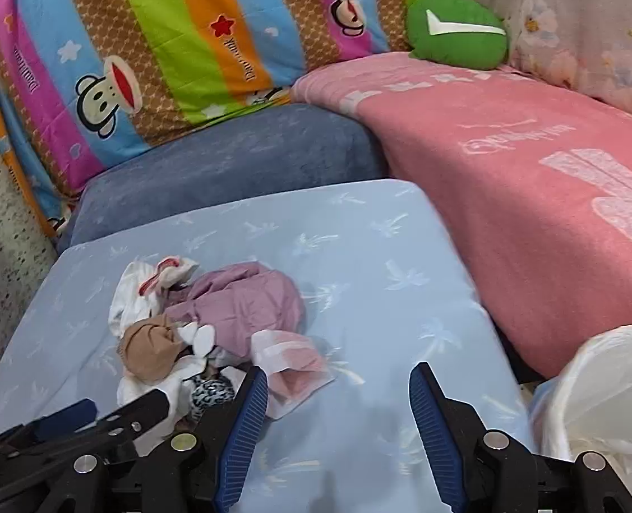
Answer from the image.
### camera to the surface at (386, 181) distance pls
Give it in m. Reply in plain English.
That's 0.501m.

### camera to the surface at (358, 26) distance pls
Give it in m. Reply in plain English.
That's 0.907m.

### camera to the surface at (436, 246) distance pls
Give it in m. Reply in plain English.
That's 0.370m.

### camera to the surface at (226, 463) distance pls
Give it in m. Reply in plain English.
That's 0.071m.

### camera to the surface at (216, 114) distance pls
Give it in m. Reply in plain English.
That's 0.936m.

